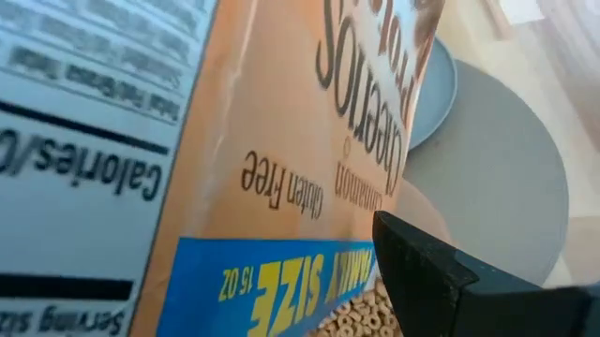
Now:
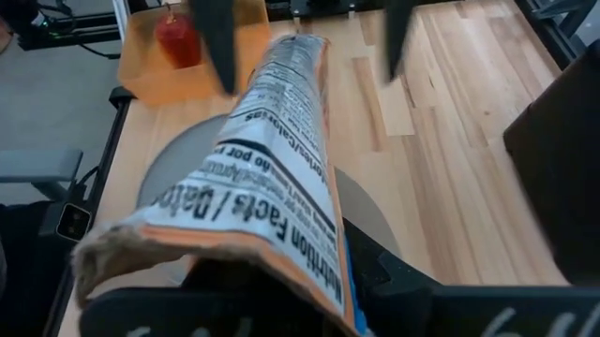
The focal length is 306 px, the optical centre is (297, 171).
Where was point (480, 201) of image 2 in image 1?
out of view
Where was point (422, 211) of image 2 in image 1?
[568, 89]
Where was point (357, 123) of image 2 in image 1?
[470, 17]
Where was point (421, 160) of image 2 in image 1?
[558, 42]
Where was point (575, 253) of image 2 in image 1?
out of view
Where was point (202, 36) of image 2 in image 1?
moved
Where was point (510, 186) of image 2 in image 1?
out of view
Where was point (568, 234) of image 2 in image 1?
out of view
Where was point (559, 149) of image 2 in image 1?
out of view
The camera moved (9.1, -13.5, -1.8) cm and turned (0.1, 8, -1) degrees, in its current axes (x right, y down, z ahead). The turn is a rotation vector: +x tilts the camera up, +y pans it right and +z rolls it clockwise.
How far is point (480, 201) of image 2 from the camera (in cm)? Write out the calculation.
In image 1: out of view, so can't triangulate
Depth ≈ 38.6 cm
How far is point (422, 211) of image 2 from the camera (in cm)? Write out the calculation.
In image 1: (568, 89)
Lens distortion: small
With the camera's turn undone = (568, 89) rotated by (-0.1, -8, 1) degrees = (501, 102)
Shift in y = 102 - 211 = -109 px
Pixels from centre = 102 - 171 = -69 px
Depth = (focal length * move down - pixels from centre * move ahead) / shift = (306 * (-13.5) - (-69) * (-1.8)) / (-109) = (-4131 - 124.2) / (-109) = -4255.2 / (-109) = 39.0 cm
